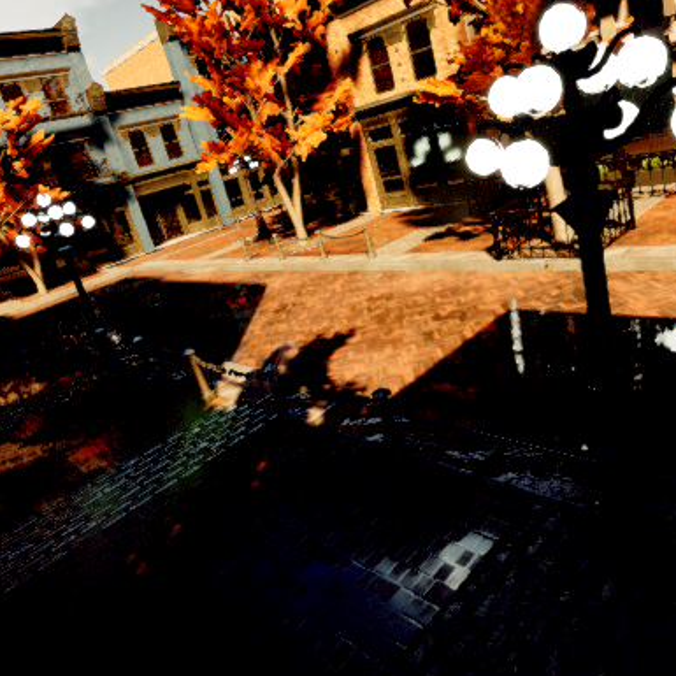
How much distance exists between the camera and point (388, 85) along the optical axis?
19.3m

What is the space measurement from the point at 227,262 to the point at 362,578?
54.9ft

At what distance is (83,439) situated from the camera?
875 cm

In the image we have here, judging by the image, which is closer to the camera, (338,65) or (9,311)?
(338,65)

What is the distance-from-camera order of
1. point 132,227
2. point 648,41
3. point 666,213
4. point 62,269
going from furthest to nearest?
point 132,227 → point 62,269 → point 666,213 → point 648,41

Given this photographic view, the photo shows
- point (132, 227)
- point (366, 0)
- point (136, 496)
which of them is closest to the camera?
point (136, 496)

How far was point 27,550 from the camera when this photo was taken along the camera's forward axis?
628 centimetres

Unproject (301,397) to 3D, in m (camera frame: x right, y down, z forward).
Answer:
(-0.53, 0.84, 8.06)

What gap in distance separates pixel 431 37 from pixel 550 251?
987cm

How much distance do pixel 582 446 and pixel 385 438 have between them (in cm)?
189

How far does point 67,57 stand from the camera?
25961 mm

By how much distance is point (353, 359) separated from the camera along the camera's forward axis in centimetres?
925

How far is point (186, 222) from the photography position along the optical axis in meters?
31.6

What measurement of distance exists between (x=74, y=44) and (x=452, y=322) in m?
25.4

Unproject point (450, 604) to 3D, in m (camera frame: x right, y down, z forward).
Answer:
(0.81, 1.92, 4.18)

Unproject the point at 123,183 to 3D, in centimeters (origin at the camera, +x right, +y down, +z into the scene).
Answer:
(-1081, -782, 2788)

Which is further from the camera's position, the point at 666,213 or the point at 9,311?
the point at 9,311

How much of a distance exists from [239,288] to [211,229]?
1668 cm

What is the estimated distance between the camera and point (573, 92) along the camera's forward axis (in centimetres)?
314

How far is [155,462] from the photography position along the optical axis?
7387 mm

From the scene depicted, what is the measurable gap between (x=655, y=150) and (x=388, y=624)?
15.0 meters

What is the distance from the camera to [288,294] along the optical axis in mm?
14257

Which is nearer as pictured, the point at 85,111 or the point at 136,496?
the point at 136,496
